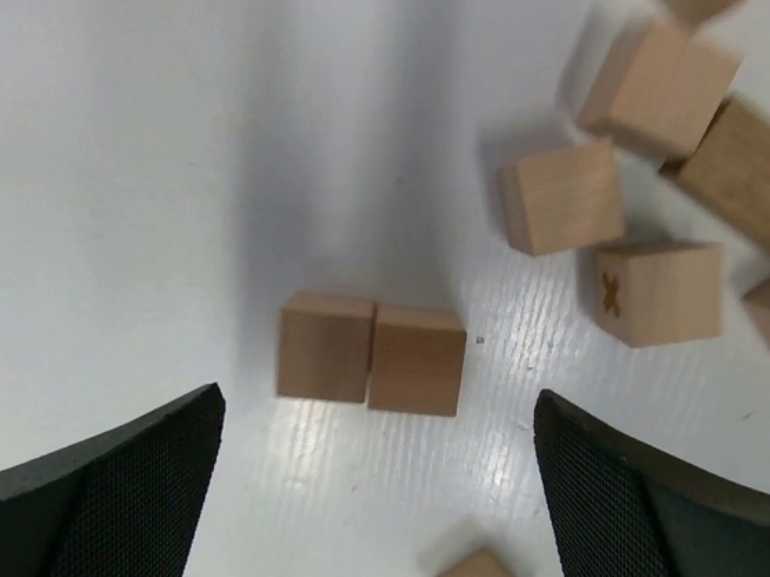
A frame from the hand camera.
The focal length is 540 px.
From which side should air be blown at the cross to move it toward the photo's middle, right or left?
right
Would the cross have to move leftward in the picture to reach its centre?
yes
